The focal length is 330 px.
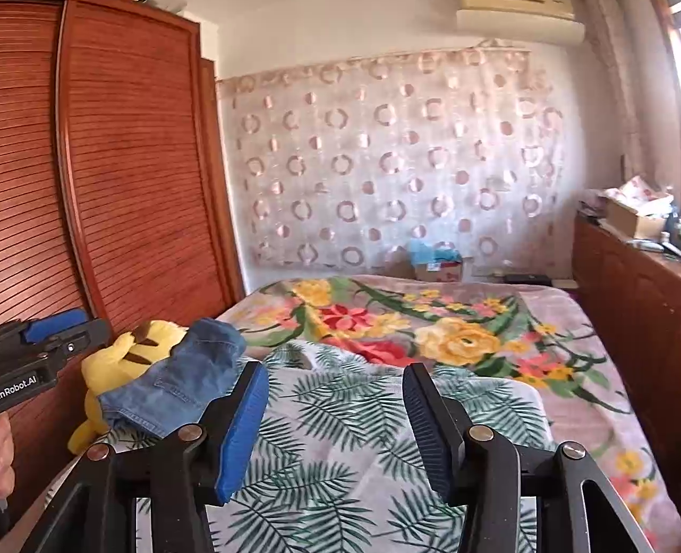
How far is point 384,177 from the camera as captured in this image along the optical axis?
2067 millimetres

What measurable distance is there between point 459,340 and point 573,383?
1.430 ft

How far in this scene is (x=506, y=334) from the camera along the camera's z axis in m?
1.06

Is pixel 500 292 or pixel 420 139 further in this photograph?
pixel 420 139

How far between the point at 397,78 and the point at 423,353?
172.4 cm

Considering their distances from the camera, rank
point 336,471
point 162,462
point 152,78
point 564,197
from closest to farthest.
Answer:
point 162,462 → point 336,471 → point 152,78 → point 564,197

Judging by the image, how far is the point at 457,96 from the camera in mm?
1764

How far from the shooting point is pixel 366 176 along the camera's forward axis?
2088 mm

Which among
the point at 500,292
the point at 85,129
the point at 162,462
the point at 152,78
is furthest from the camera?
the point at 500,292

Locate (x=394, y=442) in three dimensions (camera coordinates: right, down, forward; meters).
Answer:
(0.056, 0.168, 0.299)

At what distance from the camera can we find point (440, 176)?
198.5 centimetres

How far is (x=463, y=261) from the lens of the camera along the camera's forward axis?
200.5 centimetres

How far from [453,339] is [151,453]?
1129 mm

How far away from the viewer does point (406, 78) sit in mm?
1798

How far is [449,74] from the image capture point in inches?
67.78

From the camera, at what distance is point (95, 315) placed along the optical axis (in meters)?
0.73

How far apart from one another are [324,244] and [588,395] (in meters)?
1.90

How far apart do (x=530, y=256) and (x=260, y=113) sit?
2.14m

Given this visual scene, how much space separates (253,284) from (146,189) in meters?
1.67

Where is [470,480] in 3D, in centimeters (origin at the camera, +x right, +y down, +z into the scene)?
(3.2, 5.0, 6.4)

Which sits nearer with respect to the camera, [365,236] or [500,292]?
[500,292]

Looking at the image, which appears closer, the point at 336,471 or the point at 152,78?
the point at 336,471

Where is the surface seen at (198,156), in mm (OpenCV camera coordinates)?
(-595, -511, 1217)
